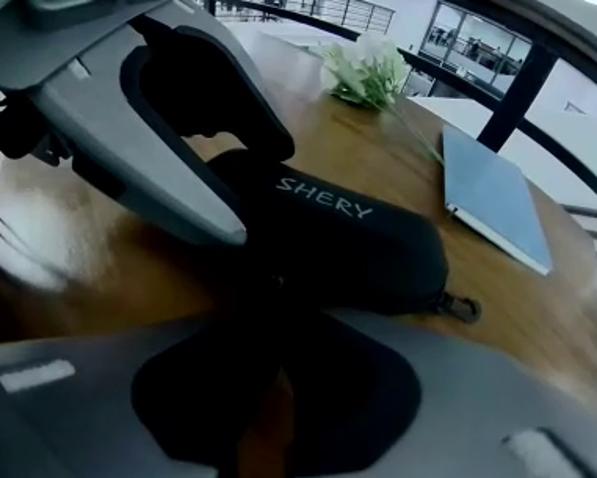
From where the picture was taken, the point at x=110, y=259 is about 0.126 metres away.
The point at x=126, y=296 sits 0.119 metres from the camera.
As the crow flies, the point at x=126, y=296 to the point at x=464, y=303 is 0.221 metres.
Of the point at x=464, y=303 and the point at x=165, y=220, the one sitting further away is the point at x=464, y=303.
The point at x=365, y=185 lies at roughly 0.213 metres from the camera.
Depth-wise, the point at x=453, y=154 exceeds the point at x=328, y=209 by 0.147 metres.
Straight-line distance, the point at x=110, y=259 to the point at x=328, y=209: 0.134 metres.
